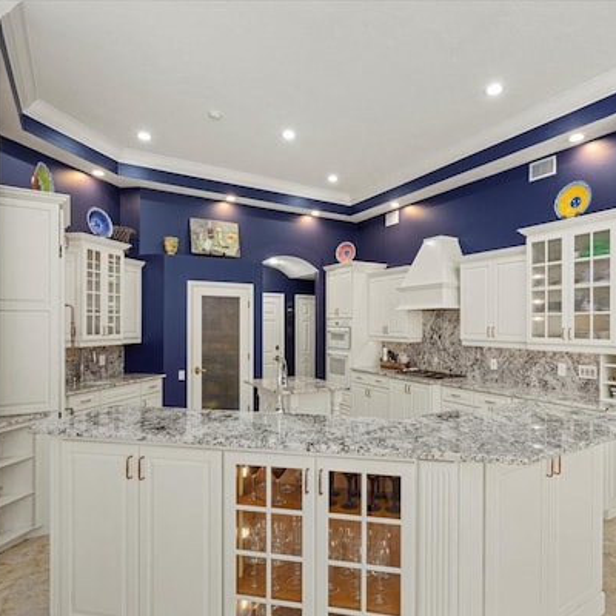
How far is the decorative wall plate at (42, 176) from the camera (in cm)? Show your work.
Edge pixels: (42, 162), (42, 191)
Actual span ~ 28.0 cm
Apparent span = 191 - 162 = 29 px
Focal length ~ 450 px
Distance from the camera = focal length * actual span / apparent span = 450 * 28.0 / 29 = 434.5 cm
